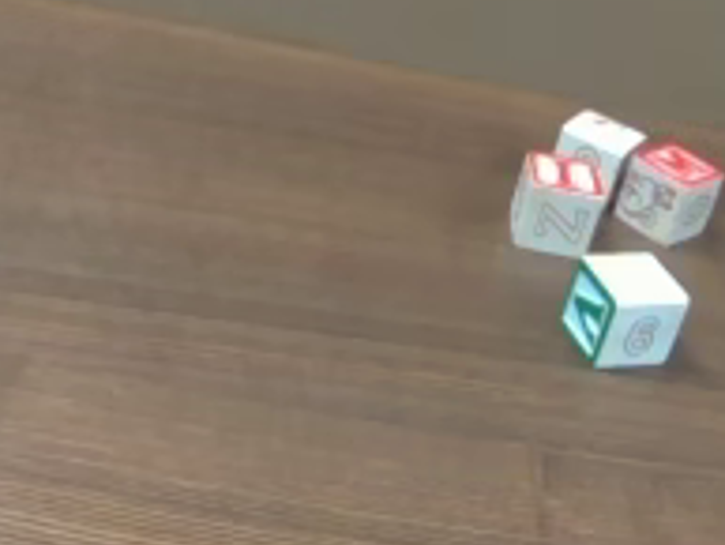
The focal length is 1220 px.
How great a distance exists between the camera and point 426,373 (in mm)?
403

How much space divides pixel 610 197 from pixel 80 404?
26.4 centimetres

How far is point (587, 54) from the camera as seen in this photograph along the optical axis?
0.62m

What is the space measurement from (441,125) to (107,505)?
0.932 ft

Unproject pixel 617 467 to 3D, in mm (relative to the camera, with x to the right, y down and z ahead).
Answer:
(79, 60, 382)

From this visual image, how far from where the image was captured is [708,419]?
0.41 meters

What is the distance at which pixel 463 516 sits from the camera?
1.152 ft

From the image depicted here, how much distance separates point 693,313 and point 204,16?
29.2 cm

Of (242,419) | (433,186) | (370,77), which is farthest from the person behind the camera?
(370,77)

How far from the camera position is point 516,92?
61.0 cm

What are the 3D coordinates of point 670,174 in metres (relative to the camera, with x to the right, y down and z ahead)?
(0.128, -0.041, 0.507)

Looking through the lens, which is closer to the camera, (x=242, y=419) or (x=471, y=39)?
(x=242, y=419)

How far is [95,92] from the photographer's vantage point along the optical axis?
522mm

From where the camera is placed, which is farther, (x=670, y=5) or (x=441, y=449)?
(x=670, y=5)

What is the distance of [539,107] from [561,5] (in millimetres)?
56

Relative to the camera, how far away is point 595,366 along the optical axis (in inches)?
16.75

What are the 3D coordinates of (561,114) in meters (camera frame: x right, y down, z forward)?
(0.098, -0.078, 0.598)

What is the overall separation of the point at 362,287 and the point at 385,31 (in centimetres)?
22.2

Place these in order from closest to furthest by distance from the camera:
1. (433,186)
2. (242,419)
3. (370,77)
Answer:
(242,419)
(433,186)
(370,77)

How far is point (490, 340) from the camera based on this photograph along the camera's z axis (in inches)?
16.77

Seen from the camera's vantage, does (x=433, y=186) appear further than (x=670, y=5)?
No

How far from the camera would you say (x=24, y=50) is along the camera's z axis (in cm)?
53.9

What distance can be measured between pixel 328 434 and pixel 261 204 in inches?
5.10
